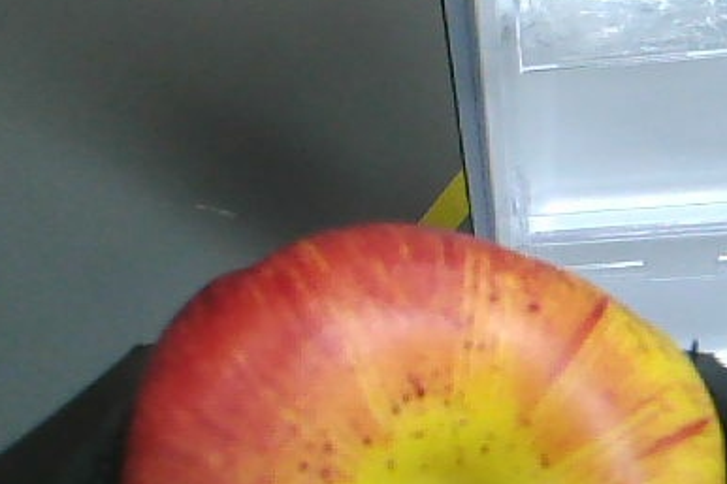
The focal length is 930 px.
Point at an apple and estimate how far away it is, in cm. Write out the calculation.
Position in the image: (415, 449)
Edge pixels: (129, 444), (720, 444)
Size in the image = 720 − 129 = 591 px
Actual size ≈ 6.0 cm
Distance = focal length × actual size / size in the image = 930 × 6.0 / 591 = 9.4 cm
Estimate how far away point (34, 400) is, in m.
1.25
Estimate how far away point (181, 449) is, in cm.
9.2
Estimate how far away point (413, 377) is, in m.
0.10
